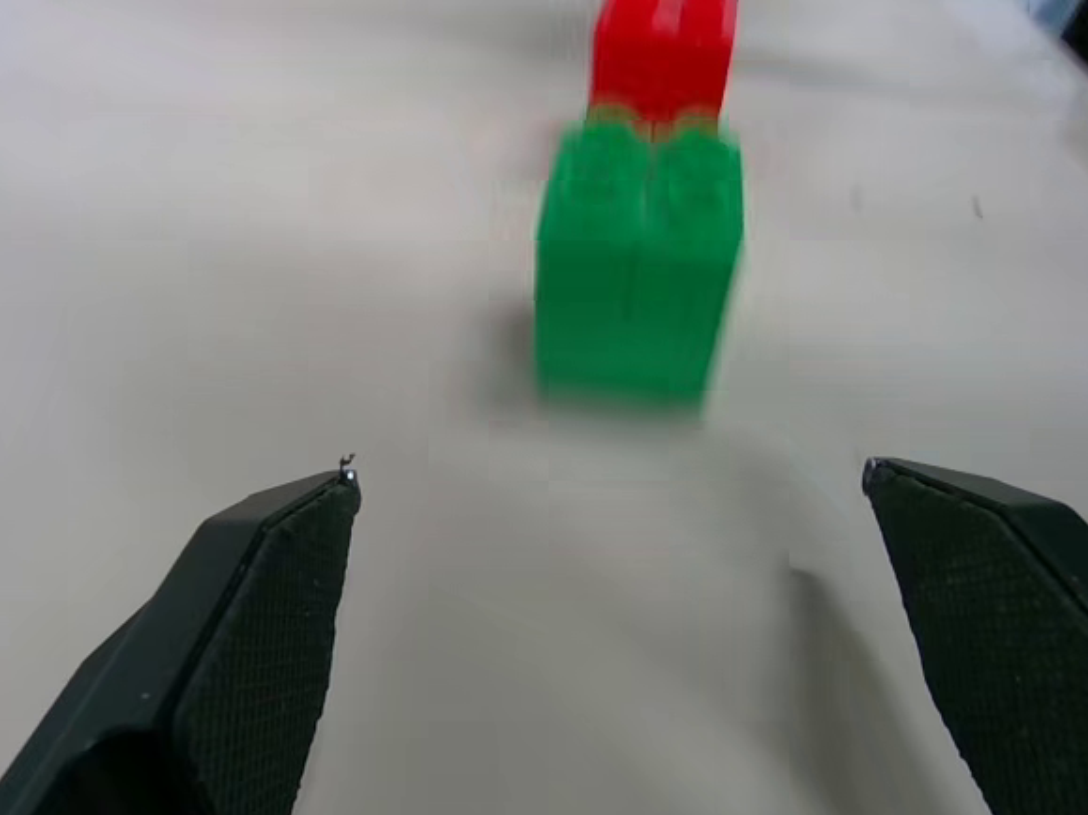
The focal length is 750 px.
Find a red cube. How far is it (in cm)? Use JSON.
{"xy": [664, 51], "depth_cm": 16.5}
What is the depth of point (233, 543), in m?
0.071
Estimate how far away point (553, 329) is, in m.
0.132
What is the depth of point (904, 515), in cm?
9.4
